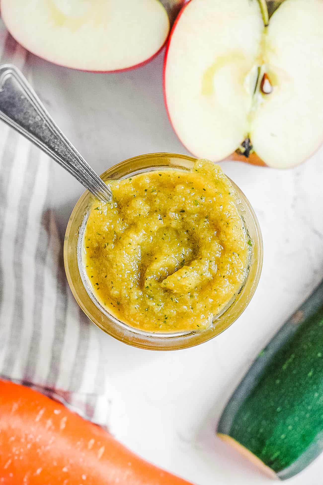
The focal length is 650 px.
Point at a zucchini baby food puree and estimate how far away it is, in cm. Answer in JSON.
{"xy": [167, 249], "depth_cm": 23.3}
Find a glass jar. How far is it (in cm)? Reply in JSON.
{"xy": [113, 322], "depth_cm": 24.5}
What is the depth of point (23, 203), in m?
0.276
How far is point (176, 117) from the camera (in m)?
0.254
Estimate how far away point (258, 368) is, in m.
0.290
